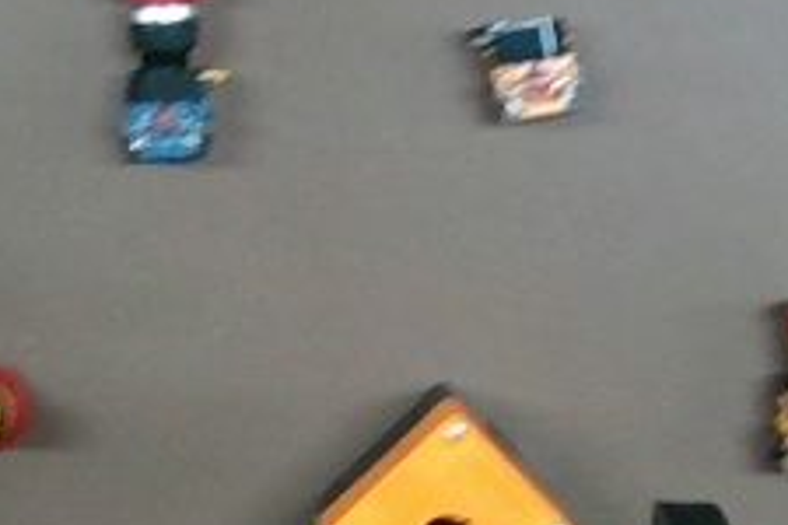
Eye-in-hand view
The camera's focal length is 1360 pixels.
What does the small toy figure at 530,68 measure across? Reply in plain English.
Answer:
3.7cm
